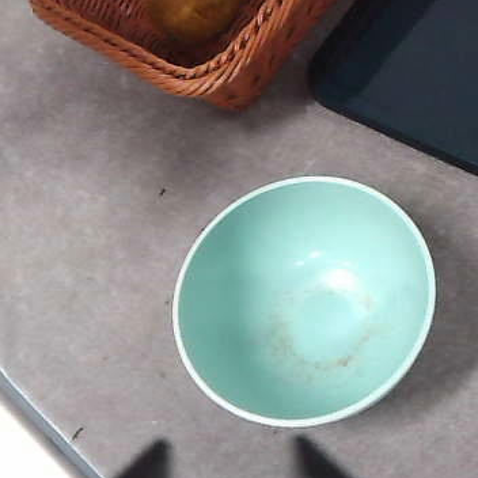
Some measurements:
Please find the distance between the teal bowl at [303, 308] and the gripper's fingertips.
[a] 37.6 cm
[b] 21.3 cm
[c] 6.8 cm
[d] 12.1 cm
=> b
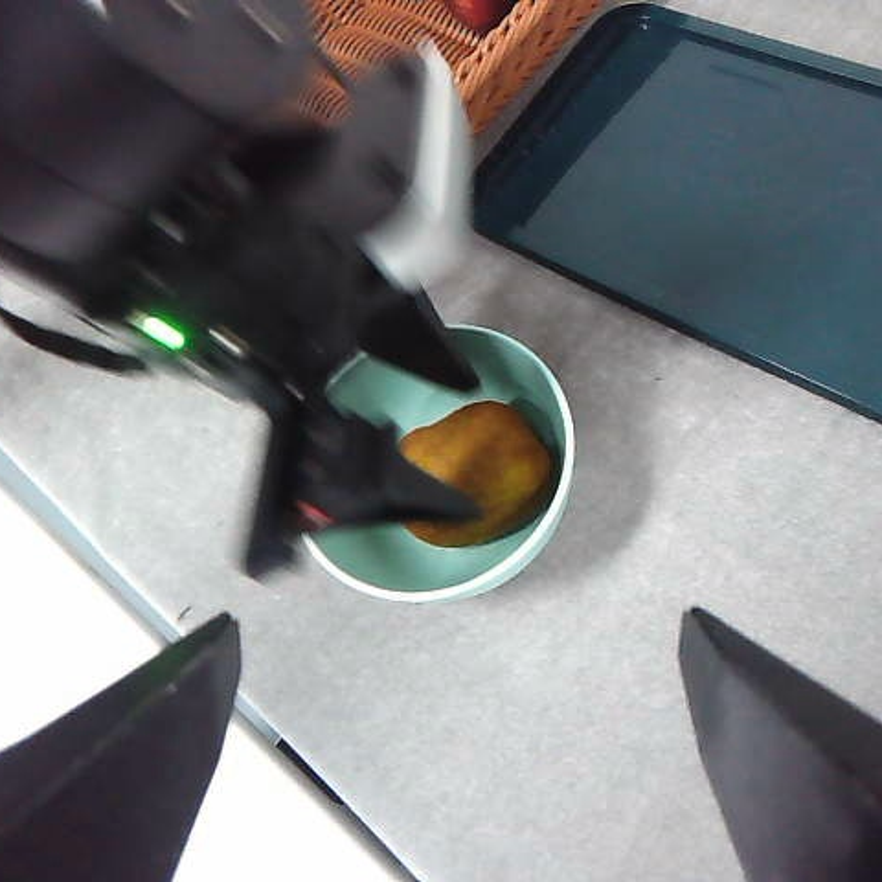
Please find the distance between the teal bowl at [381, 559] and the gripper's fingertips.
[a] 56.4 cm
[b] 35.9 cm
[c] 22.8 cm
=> c
